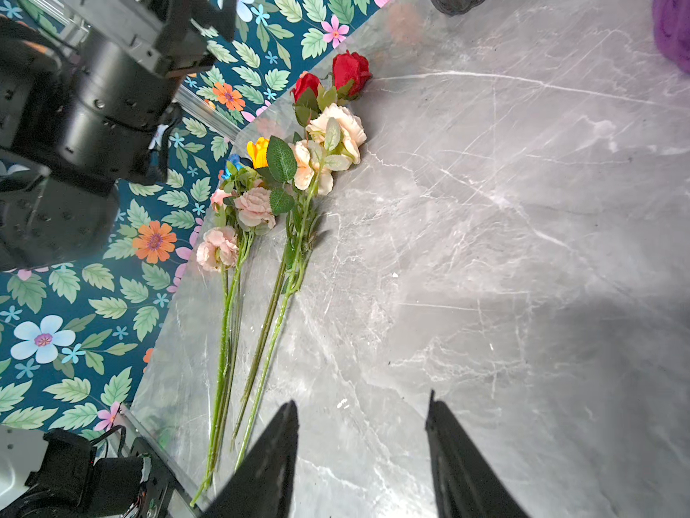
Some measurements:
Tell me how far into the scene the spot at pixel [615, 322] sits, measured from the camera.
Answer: ~145 mm.
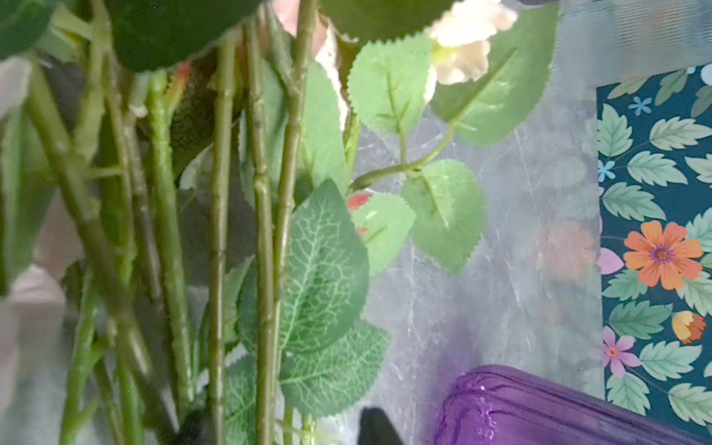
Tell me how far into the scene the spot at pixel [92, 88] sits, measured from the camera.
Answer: ~84 mm.
